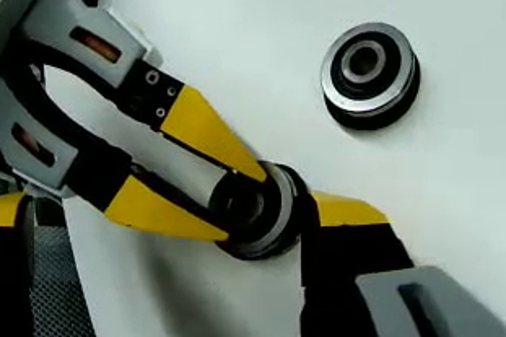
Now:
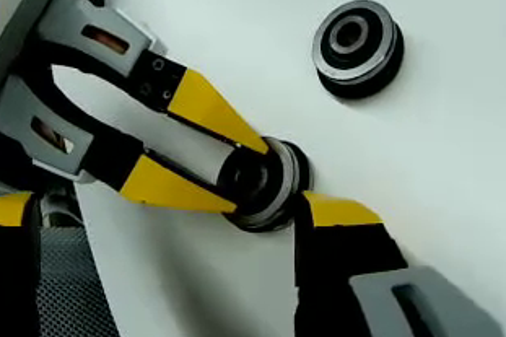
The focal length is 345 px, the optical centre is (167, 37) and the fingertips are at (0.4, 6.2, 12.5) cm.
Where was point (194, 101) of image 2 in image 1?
[189, 121]
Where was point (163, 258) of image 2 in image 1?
[147, 275]
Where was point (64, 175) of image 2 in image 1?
[46, 188]
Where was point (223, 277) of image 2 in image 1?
[210, 302]
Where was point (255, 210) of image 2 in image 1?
[249, 239]
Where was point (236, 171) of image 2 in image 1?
[229, 199]
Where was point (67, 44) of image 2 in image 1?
[54, 46]
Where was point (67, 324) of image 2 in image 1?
[45, 328]
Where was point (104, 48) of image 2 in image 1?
[94, 54]
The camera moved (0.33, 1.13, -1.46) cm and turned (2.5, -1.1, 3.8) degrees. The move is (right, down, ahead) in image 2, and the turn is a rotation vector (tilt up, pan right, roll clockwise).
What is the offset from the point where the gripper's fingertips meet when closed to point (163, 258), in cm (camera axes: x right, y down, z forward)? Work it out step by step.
In image 1: (147, 275)
Lens distortion: too large to triangulate
Estimated depth ≈ 16.5 cm
Right of the camera ≈ -0.2 cm
Down from the camera ≈ 12.4 cm
Offset = (right, down, depth) - fingertips = (-0.2, 12.4, 16.5) - (0.4, 6.2, 12.5) = (-0.6, 6.2, 4.0) cm
Between the fingers? no
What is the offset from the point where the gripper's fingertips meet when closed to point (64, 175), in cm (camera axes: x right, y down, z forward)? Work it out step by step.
In image 1: (46, 188)
Lens distortion: too large to triangulate
Estimated depth ≈ 14.1 cm
Right of the camera ≈ -4.6 cm
Down from the camera ≈ 6.2 cm
Offset = (right, down, depth) - fingertips = (-4.6, 6.2, 14.1) - (0.4, 6.2, 12.5) = (-5.0, 0.0, 1.6) cm
Between the fingers? no
